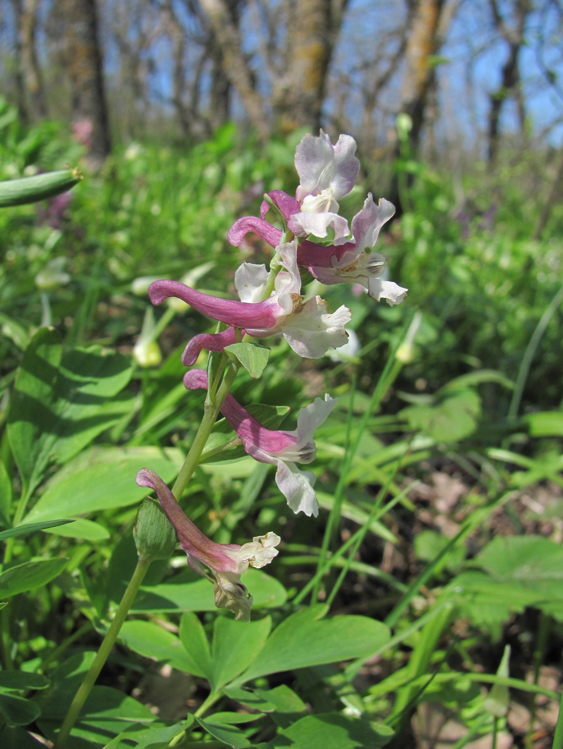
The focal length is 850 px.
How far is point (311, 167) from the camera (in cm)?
10.0
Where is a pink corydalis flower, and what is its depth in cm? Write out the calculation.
Location: (264, 313)
Edges: (149, 295), (349, 319)
Apparent span = √((349 - 149)² + (319 - 295)²) = 201 px
Physical span ≈ 2.4 cm
Depth = focal length · physical span / apparent span = 850 · 2.4 / 201 = 10.1 cm
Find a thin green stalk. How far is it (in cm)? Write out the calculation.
Location: (352, 452)
Edges: (311, 603), (401, 336)
Apparent span = √((401 - 311)² + (603 - 336)²) = 282 px
Physical span ≈ 5.2 cm
Depth = focal length · physical span / apparent span = 850 · 5.2 / 282 = 15.7 cm
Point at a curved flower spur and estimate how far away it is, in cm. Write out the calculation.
Location: (214, 552)
Edges: (138, 473), (250, 607)
Apparent span = √((250 - 138)² + (607 - 473)²) = 175 px
Physical span ≈ 2.1 cm
Depth = focal length · physical span / apparent span = 850 · 2.1 / 175 = 10.2 cm
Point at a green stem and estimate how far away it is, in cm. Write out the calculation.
Location: (203, 433)
Edges: (175, 496), (233, 364)
Apparent span = √((233 - 175)² + (496 - 364)²) = 144 px
Physical span ≈ 1.7 cm
Depth = focal length · physical span / apparent span = 850 · 1.7 / 144 = 10.0 cm
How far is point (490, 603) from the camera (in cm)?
16.8
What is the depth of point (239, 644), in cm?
12.5
